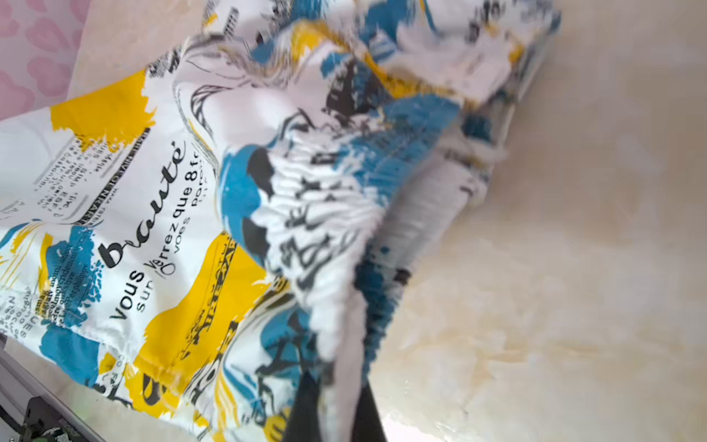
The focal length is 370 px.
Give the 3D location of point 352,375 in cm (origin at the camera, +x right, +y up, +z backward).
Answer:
(0.0, -2.8, -7.5)

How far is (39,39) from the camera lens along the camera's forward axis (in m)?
0.551

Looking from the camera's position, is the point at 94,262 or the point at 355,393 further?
the point at 94,262

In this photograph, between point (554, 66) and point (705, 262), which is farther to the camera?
point (554, 66)

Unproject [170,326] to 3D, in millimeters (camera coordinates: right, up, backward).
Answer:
(-88, -47, -178)

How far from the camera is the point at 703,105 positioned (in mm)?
206

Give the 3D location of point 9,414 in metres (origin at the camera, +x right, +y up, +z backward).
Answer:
(-0.480, -0.249, -0.512)

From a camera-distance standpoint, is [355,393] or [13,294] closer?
[355,393]

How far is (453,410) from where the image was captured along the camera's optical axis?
252 millimetres

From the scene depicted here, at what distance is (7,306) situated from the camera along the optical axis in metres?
0.190

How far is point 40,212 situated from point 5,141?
0.208ft

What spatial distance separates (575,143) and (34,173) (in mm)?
341

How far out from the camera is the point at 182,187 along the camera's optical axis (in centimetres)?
20.4

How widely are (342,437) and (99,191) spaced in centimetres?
22.3

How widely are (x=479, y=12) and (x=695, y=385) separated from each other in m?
0.222

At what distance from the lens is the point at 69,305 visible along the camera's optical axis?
0.192m

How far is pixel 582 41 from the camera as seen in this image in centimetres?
23.3

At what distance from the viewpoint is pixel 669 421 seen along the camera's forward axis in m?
0.206

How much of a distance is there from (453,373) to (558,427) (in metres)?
0.059

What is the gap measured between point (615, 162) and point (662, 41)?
70mm

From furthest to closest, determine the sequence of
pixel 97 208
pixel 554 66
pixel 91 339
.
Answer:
pixel 554 66 → pixel 97 208 → pixel 91 339

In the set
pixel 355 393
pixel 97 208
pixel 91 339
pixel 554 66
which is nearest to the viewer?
pixel 355 393

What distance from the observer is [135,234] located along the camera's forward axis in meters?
0.208
